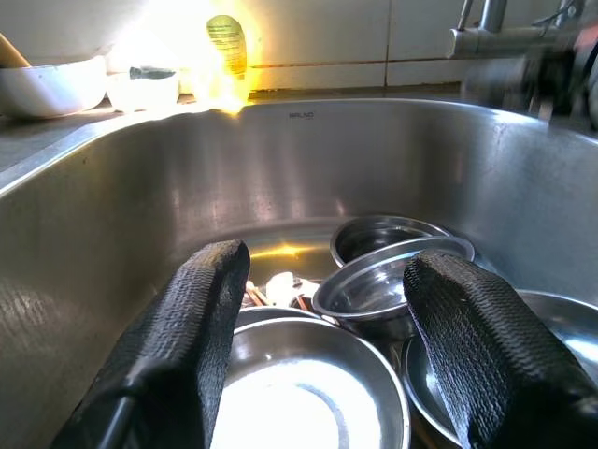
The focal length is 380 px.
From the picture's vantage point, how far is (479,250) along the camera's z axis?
1.503 feet

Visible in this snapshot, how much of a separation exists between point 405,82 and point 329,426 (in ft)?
1.454

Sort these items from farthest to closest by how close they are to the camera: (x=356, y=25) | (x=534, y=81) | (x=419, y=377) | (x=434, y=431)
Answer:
(x=356, y=25)
(x=534, y=81)
(x=419, y=377)
(x=434, y=431)

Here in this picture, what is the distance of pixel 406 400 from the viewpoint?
244 millimetres

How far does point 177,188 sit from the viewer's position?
45.5 centimetres

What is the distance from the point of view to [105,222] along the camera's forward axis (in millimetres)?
357

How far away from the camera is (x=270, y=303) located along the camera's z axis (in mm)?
439

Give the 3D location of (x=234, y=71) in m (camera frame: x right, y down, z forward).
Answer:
(-0.079, -0.182, 0.453)

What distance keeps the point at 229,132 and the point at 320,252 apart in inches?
7.74

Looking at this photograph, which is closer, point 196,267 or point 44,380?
point 196,267

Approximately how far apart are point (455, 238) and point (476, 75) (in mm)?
239

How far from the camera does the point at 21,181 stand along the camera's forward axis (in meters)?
0.267

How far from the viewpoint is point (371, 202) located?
0.528 meters

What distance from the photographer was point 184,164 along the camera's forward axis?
458 millimetres

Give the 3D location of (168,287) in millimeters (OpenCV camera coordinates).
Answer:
(-25, 12, 71)

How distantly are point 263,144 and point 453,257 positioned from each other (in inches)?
16.79

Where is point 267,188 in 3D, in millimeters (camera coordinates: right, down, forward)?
(-46, -47, 517)

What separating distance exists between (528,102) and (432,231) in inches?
7.13

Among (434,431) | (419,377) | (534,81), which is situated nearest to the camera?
(434,431)

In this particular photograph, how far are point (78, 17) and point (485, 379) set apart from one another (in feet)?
1.955

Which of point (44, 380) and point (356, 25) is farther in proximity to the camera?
point (356, 25)

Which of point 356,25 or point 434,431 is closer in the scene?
point 434,431

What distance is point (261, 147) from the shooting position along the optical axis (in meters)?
0.493
